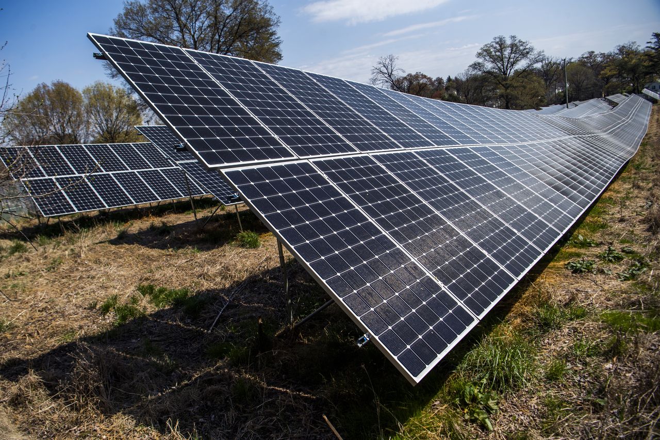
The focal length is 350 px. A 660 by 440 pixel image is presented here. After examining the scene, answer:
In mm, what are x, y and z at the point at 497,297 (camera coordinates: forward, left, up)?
(5180, -2494, -1157)

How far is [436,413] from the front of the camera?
4758 mm

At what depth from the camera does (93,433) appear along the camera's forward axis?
484cm

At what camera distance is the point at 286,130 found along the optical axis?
7.56m

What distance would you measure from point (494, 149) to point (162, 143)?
1881 centimetres

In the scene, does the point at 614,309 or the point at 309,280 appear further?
the point at 309,280

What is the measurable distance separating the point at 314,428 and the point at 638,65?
336 ft

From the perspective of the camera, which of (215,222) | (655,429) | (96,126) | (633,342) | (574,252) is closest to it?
(655,429)

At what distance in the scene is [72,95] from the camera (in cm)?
4153

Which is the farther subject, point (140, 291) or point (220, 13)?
point (220, 13)

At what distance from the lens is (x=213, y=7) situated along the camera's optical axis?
113ft

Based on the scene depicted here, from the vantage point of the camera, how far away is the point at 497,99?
66812 millimetres

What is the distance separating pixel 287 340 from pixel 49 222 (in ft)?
57.7

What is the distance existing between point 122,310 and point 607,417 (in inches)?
353

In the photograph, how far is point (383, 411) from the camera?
4.73 meters

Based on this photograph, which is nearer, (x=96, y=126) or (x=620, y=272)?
(x=620, y=272)

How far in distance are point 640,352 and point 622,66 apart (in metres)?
99.1

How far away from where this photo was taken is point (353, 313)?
4.03m

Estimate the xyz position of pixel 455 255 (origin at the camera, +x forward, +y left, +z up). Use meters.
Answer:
(5.72, -2.05, -0.58)

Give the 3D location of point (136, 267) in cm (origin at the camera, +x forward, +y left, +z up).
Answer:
(1084, 601, -148)

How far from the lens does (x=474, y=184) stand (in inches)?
333

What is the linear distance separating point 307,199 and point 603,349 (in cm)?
520

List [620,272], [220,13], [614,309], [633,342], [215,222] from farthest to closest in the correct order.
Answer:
[220,13] > [215,222] > [620,272] > [614,309] > [633,342]
